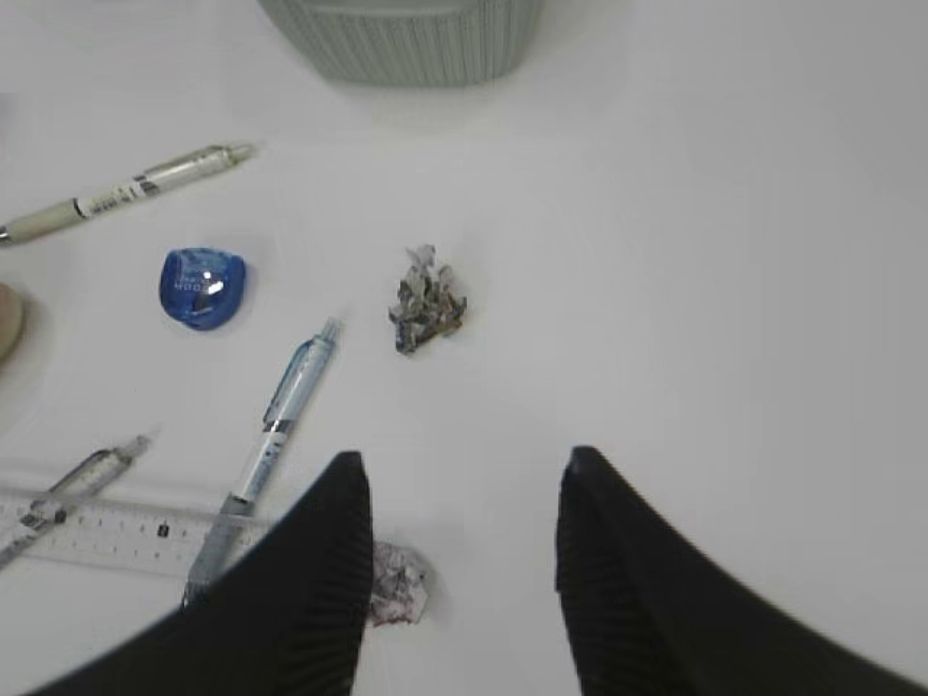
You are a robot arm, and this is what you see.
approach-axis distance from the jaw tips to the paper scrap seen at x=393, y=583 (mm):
133
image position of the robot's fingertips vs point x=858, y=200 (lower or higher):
lower
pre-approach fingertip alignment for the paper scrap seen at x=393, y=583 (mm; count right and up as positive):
-26, -156
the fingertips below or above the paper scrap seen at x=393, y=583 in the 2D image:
above
